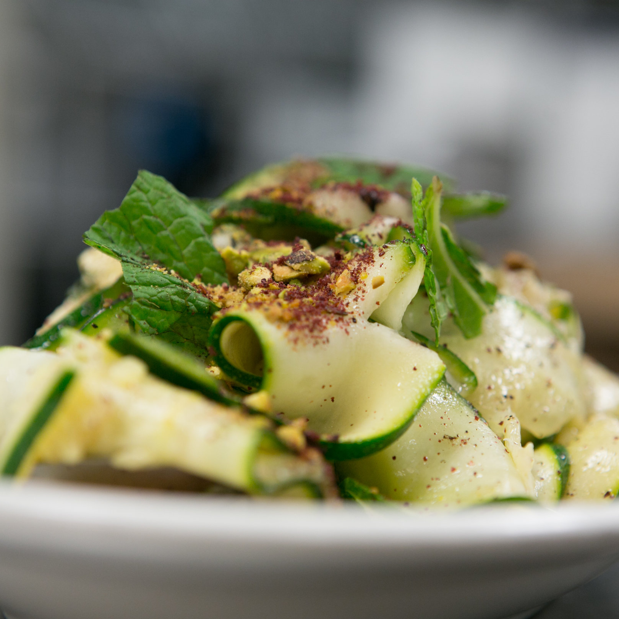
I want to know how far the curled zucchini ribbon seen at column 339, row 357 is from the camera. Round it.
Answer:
22 centimetres from the camera.
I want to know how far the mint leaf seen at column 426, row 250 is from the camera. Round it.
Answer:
24 centimetres from the camera.
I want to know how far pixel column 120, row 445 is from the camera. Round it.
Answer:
18 centimetres from the camera.
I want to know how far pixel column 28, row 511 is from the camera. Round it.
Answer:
16 centimetres from the camera.
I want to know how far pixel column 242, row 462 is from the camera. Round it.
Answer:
17 centimetres from the camera.
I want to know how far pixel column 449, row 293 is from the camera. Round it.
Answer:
26 centimetres from the camera.
